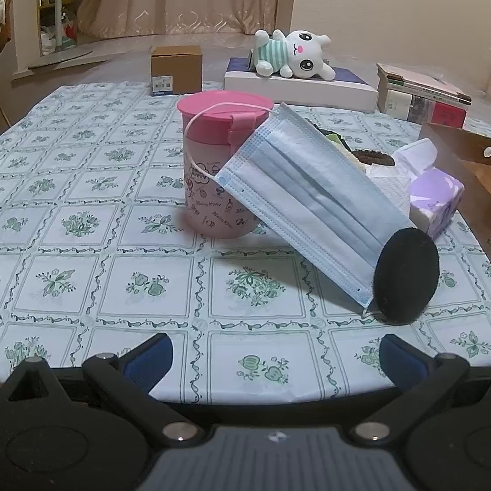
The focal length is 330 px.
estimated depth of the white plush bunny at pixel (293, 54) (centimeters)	62.0
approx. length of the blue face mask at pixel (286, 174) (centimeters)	15.4
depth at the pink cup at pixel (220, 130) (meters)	0.262
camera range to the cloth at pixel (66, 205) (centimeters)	34.7
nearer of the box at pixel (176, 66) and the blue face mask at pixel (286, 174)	blue face mask
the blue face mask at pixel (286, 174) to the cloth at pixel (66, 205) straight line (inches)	11.0
